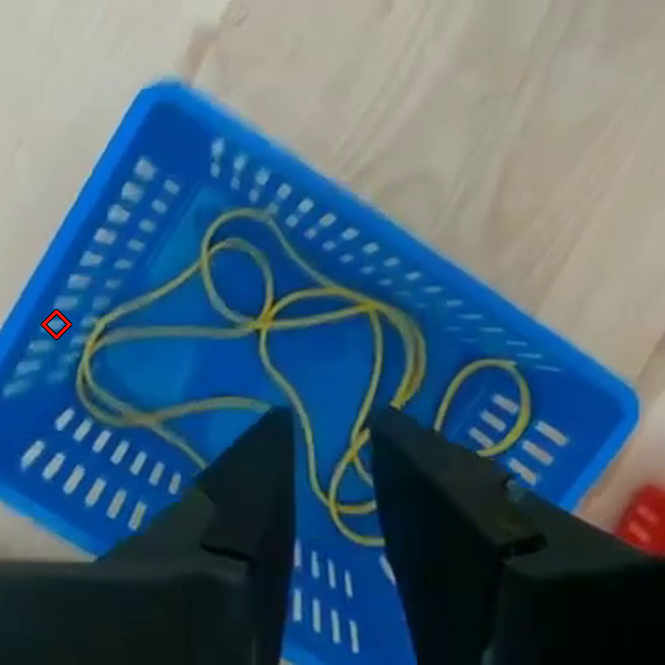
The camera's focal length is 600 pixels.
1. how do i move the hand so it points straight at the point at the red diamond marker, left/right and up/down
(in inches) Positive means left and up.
[+3, +0]
